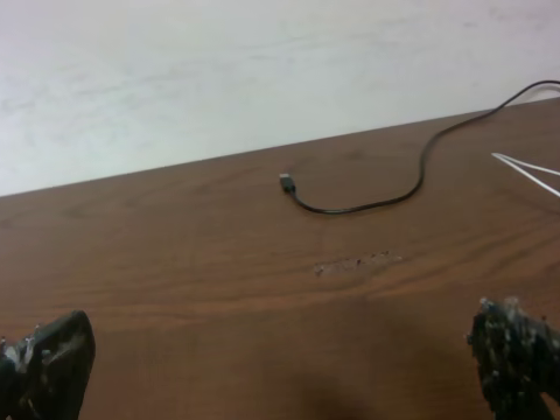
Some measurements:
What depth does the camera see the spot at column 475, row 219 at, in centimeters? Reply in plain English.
About 38.3 centimetres.
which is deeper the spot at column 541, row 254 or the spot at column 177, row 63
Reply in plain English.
The spot at column 177, row 63.
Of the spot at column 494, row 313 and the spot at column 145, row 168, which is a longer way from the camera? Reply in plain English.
It's the spot at column 145, row 168.
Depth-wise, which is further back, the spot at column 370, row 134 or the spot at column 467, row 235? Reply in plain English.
The spot at column 370, row 134, it's more distant.
